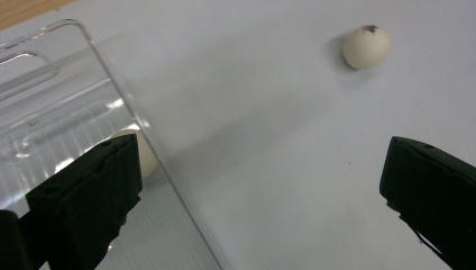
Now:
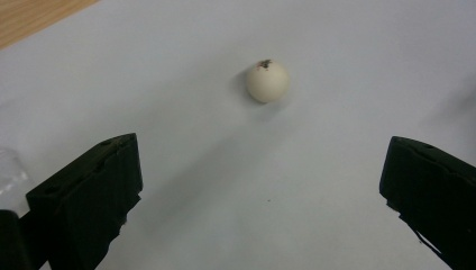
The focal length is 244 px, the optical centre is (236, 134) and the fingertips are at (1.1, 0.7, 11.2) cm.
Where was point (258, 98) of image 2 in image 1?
[352, 63]
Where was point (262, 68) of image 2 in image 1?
[368, 32]
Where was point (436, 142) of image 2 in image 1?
out of view
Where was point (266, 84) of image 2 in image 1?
[365, 50]
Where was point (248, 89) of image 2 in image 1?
[344, 53]
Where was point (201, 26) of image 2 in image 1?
out of view
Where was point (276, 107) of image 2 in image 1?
[368, 75]
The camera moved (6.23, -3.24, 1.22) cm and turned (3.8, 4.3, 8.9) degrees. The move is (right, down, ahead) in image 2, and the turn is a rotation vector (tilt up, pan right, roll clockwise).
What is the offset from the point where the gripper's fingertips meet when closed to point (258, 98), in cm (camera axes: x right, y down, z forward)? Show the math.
In image 1: (352, 63)
Lens distortion: small
Without the rotation = (352, 63) rotated by (-3.8, -4.3, -8.9) degrees = (318, 67)
Parallax in x = 318 - 258 = 60 px
Pixels from centre = 318 - 236 = 82 px
Depth = (focal length × move right - pixels from centre × move ahead) / parallax = (244 × 6.23 - 82 × 1.22) / 60 = (1520.12 - 100.04) / 60 = 1420.08 / 60 = 23.7 cm
Right of the camera = (x - centre x) × depth / focal length = (258 - 236) × 23.7 / 244 = 2.1 cm
Down from the camera = (y - centre y) × depth / focal length = (98 - 134) × 23.7 / 244 = -3.5 cm
Offset = (right, down, depth) - fingertips = (2.1, -3.5, 23.7) - (1.1, 0.7, 11.2) = (1.0, -4.2, 12.5) cm
Between the fingers? no
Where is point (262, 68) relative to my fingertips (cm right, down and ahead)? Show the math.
In image 1: (368, 32)
Lens distortion: small
Without the rotation = (368, 32) rotated by (-3.8, -4.3, -8.9) degrees = (327, 37)
Parallax in x = 327 - 262 = 65 px
Pixels from centre = 327 - 236 = 91 px
Depth = (focal length × move right - pixels from centre × move ahead) / parallax = (244 × 6.23 - 91 × 1.22) / 65 = (1520.12 - 111.02) / 65 = 1409.1 / 65 = 21.7 cm
Right of the camera = (x - centre x) × depth / focal length = (262 - 236) × 21.7 / 244 = 2.3 cm
Down from the camera = (y - centre y) × depth / focal length = (68 - 134) × 21.7 / 244 = -5.9 cm
Offset = (right, down, depth) - fingertips = (2.3, -5.9, 21.7) - (1.1, 0.7, 11.2) = (1.2, -6.6, 10.5) cm
Between the fingers? no
